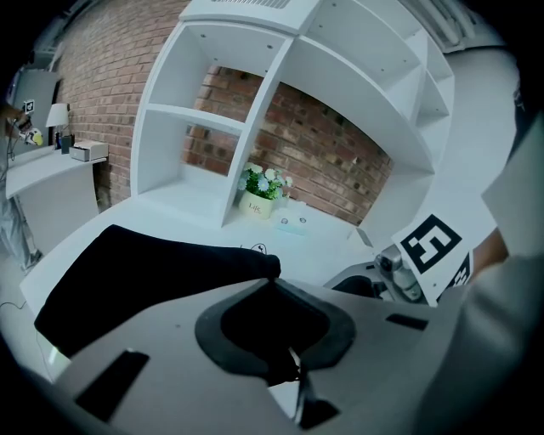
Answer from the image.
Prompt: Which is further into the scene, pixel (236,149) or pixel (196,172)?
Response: Pixel (196,172) is farther.

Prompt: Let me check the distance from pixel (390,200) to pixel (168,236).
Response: The distance is about 35.0 in.

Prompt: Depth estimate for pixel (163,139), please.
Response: Close to 11.3 in.

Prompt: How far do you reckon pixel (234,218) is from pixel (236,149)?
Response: Roughly 8.5 in in a straight line.

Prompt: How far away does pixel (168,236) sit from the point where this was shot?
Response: Estimated at 9.3 in.

